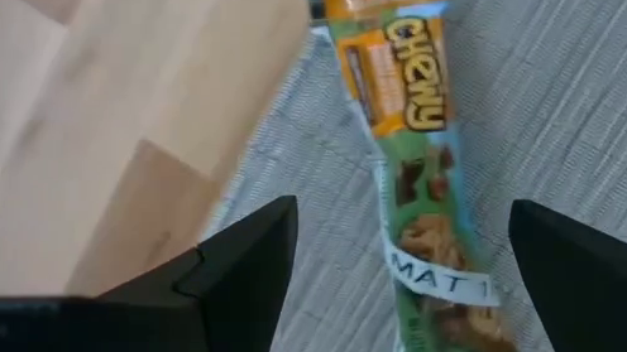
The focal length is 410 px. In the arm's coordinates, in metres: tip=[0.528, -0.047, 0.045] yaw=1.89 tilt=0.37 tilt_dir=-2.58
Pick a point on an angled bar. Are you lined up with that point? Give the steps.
Angled bar: pixel (410, 158)
Where the gripper would land: (413, 212)
Error right in the picture ≈ -0.001 m
Error up in the picture ≈ 0.016 m
Picture right, in the arm's axes = (cos(yaw), sin(yaw)) = (cos(1.89), sin(1.89)) = (-0.314, 0.949)
Picture up, in the arm's axes = (-sin(yaw), cos(yaw)) = (-0.949, -0.314)
Move = error right · picture right + error up · picture up = -0.001 · (-0.314, 0.949) + 0.016 · (-0.949, -0.314) = (-0.015, -0.006) m
New position = tip + move = (0.528, -0.047) + (-0.015, -0.006) = (0.513, -0.053) m
Distance to move = √((-0.015)² + (-0.006)²) = 0.016 m
Lined up (within 0.02 m)? 0.016 < 0.02, so yes
